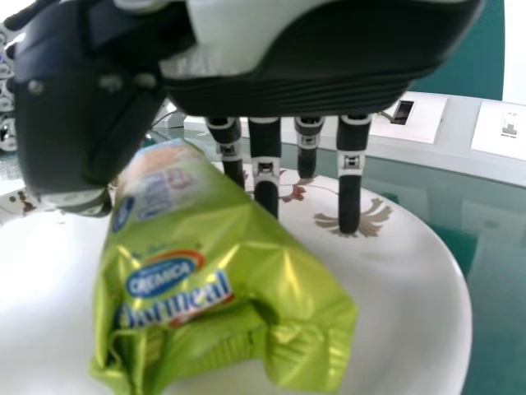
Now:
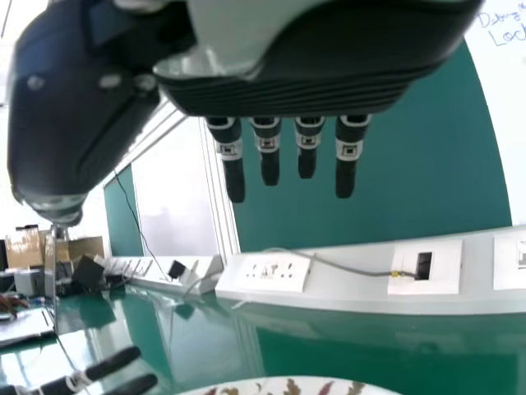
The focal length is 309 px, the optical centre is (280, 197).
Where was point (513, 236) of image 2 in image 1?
[501, 106]
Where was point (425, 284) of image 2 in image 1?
[400, 129]
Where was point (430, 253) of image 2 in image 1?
[411, 103]
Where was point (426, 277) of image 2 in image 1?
[403, 123]
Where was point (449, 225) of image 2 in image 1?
[438, 85]
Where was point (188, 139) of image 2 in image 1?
out of view
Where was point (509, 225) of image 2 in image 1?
[499, 100]
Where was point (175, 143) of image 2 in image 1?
out of view
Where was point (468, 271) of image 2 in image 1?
[448, 127]
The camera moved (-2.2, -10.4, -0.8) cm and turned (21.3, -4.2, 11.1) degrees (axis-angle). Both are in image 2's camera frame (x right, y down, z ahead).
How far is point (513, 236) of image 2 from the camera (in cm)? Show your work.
In image 1: (501, 106)
Lens distortion: too large to triangulate
Depth ≈ 36.3 cm
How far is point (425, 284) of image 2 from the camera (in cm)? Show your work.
In image 1: (400, 129)
Lens distortion: too large to triangulate
Depth ≈ 41.8 cm
